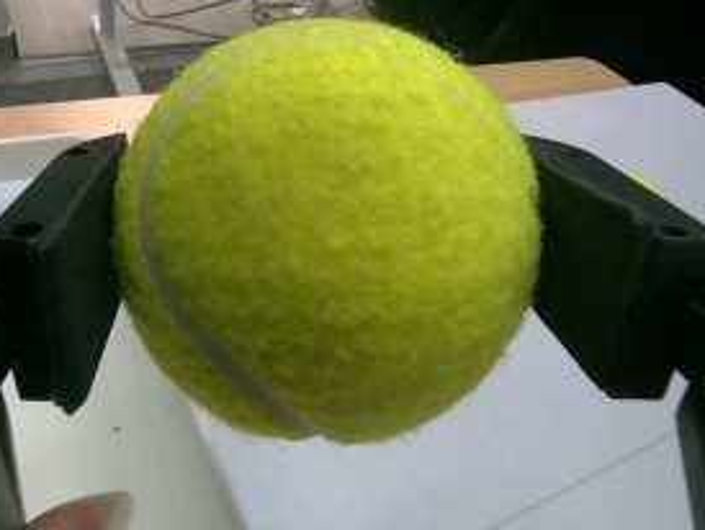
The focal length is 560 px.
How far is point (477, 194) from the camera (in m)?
0.081
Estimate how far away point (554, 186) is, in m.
0.094
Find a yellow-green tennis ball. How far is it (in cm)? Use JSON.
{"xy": [330, 227], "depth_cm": 7.6}
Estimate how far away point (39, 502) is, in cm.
22.6
